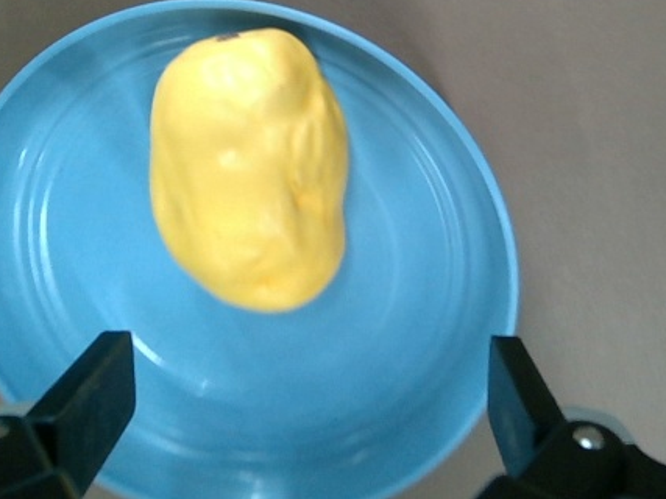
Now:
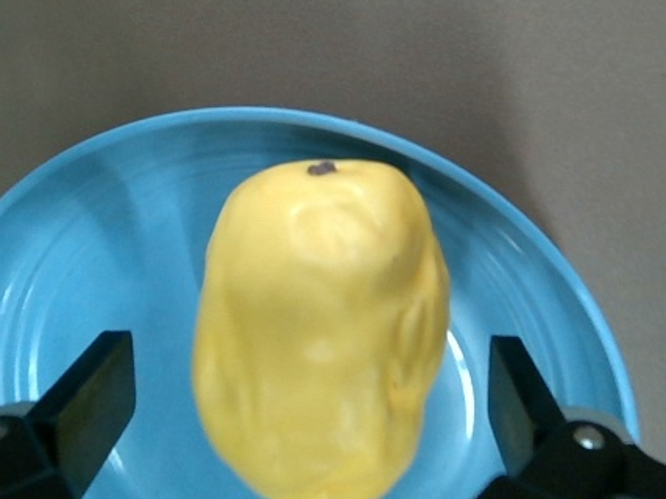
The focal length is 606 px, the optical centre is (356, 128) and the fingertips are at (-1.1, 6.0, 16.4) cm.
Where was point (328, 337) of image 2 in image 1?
[237, 148]
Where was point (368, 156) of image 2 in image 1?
[270, 25]
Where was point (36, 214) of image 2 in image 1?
[35, 101]
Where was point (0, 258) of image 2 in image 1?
[11, 136]
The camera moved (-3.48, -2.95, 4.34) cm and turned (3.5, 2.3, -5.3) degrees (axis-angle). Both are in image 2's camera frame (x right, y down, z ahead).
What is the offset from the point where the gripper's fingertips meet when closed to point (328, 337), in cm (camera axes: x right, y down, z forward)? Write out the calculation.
In image 1: (237, 148)
Lens distortion: small
With the camera's turn undone = (237, 148) rotated by (-3.5, -2.3, 5.3) degrees = (208, 173)
Shift in y = 173 - 337 = -164 px
Pixels from centre = 173 - 128 = 45 px
Depth = (focal length * move down - pixels from centre * move ahead) / shift = (606 * (-2.95) - 45 * 4.34) / (-164) = (-1787.7 - 195.3) / (-164) = -1983 / (-164) = 12.1 cm
Right of the camera = (x - centre x) * depth / focal length = (328 - 356) * 12.1 / 606 = -0.6 cm
Down from the camera = (y - centre y) * depth / focal length = (337 - 128) * 12.1 / 606 = 4.2 cm
From the fingertips = (right, down, depth) - fingertips = (-0.6, 4.2, 12.1) - (-1.1, 6.0, 16.4) = (0.5, -1.8, -4.3) cm
If I closed now, would that point be between the fingertips? no
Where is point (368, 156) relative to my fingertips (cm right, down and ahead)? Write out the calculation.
In image 1: (270, 25)
Lens distortion: small
With the camera's turn undone = (270, 25) rotated by (-3.5, -2.3, 5.3) degrees = (254, 54)
Shift in x = 254 - 368 = -114 px
Pixels from centre = 254 - 356 = -102 px
Depth = (focal length * move right - pixels from centre * move ahead) / shift = (606 * (-3.48) - (-102) * 4.34) / (-114) = (-2108.88 - (-442.68)) / (-114) = -1666.2 / (-114) = 14.6 cm
Right of the camera = (x - centre x) * depth / focal length = (368 - 356) * 14.6 / 606 = 0.3 cm
Down from the camera = (y - centre y) * depth / focal length = (156 - 128) * 14.6 / 606 = 0.7 cm
From the fingertips = (right, down, depth) - fingertips = (0.3, 0.7, 14.6) - (-1.1, 6.0, 16.4) = (1.4, -5.3, -1.8) cm
If I closed now, would that point be between the fingertips? no
